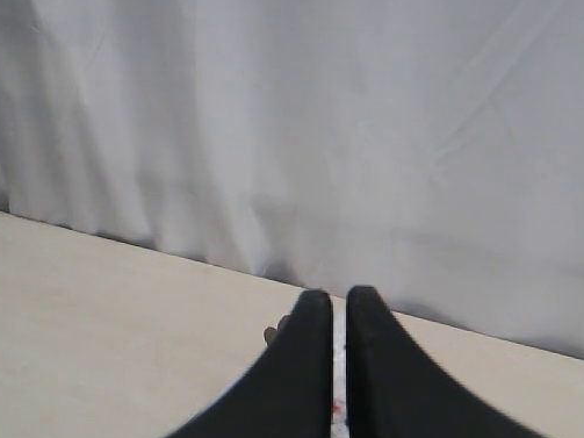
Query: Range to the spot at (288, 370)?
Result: ~0.083 m.
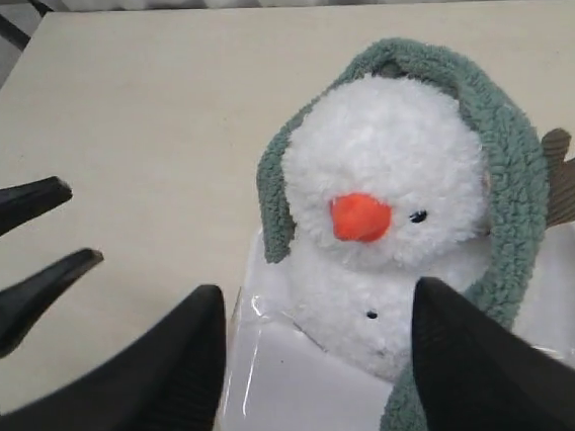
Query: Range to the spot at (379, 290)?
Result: ~0.278 m.
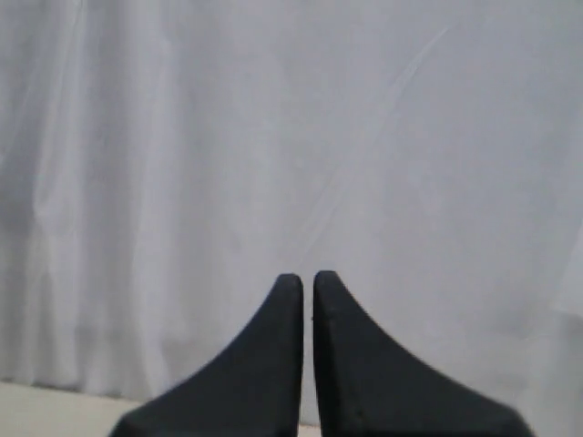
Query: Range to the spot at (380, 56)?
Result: ~0.710 m.
